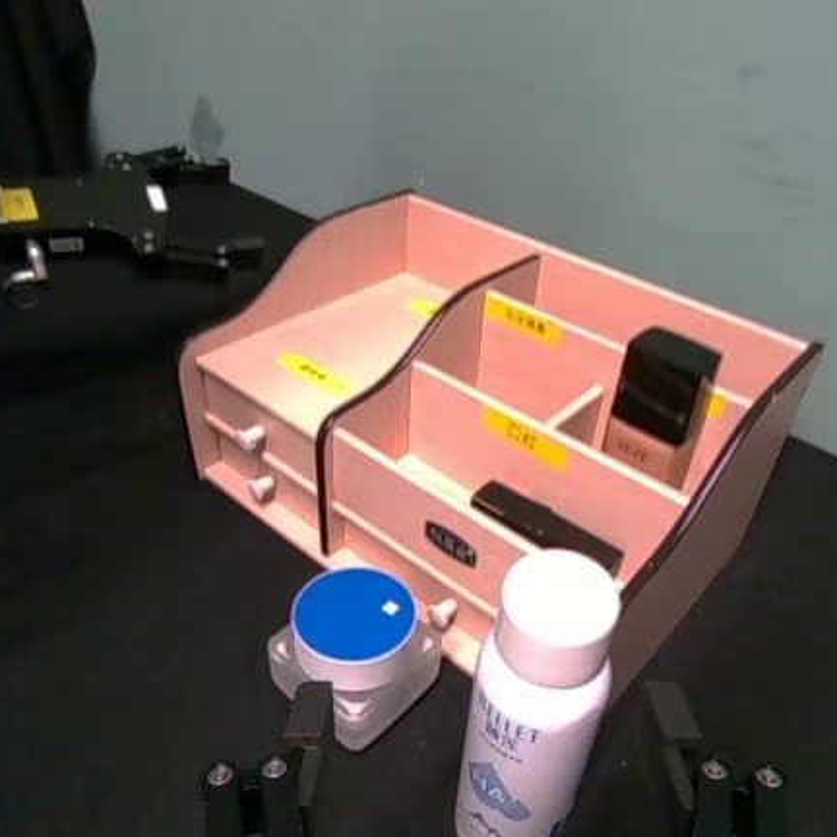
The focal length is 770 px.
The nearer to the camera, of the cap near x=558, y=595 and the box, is the cap.
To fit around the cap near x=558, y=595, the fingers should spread 32 mm.
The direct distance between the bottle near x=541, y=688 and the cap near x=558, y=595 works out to 29 mm.
